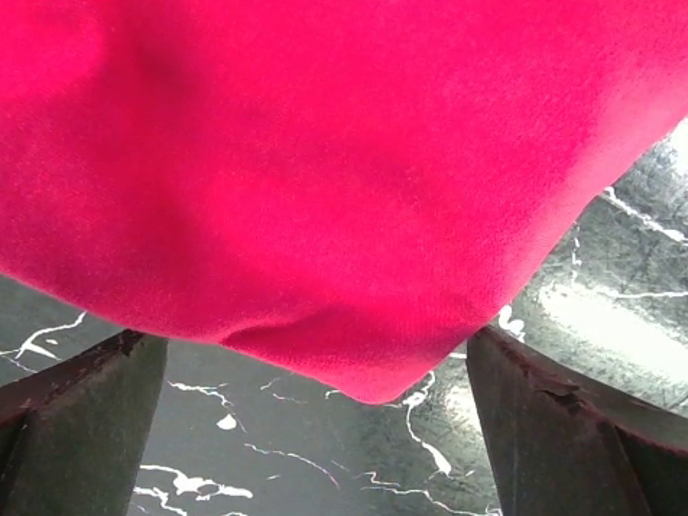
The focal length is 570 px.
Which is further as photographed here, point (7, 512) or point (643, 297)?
point (643, 297)

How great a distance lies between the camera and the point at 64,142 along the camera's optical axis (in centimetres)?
9.6

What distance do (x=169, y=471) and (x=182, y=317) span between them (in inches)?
3.53

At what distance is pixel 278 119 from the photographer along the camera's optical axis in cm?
10.6

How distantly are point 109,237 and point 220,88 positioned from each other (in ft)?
0.112

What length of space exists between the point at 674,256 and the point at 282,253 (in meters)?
0.113

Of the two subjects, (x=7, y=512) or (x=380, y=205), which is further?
(x=380, y=205)

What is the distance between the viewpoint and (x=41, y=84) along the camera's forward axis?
0.092 metres

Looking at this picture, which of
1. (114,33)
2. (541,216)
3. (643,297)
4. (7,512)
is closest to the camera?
(7,512)

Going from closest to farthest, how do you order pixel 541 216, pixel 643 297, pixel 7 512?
1. pixel 7 512
2. pixel 541 216
3. pixel 643 297

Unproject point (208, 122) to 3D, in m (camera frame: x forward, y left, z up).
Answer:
(0.106, 0.026, 0.026)

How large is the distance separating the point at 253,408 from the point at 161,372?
3.4 centimetres

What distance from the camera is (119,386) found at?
114 millimetres

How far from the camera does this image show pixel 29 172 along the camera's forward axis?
94mm

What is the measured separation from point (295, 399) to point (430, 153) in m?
0.091

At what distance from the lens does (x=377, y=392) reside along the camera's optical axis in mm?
139

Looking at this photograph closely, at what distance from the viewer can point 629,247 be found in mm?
156

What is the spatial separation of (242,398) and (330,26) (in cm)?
11.0

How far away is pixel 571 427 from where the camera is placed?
0.290 feet

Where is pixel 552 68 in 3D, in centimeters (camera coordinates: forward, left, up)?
(10.3, -3.8, 3.4)

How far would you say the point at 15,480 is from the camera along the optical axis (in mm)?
75

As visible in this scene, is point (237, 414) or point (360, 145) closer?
point (360, 145)

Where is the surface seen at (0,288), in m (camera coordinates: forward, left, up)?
(0.137, 0.086, -0.008)
